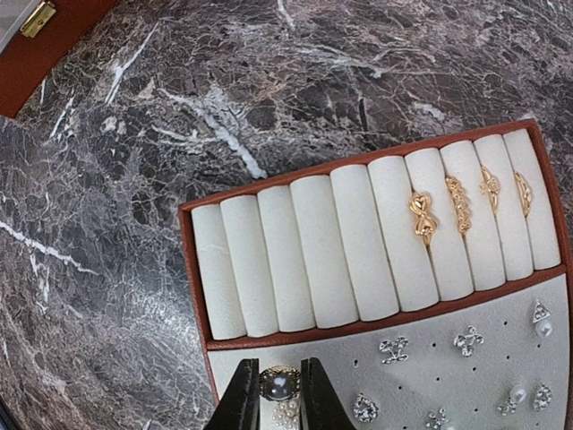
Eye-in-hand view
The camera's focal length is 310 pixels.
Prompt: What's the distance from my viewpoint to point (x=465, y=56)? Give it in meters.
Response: Estimated at 0.121 meters.

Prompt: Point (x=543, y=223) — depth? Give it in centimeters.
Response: It's about 8.7 centimeters away.

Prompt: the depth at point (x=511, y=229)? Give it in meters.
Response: The depth is 0.091 meters.

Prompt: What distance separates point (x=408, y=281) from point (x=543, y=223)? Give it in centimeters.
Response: I get 6.0 centimeters.

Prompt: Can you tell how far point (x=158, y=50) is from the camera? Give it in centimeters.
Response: Estimated at 17.6 centimeters.

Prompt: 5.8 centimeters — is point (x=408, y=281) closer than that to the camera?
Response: no

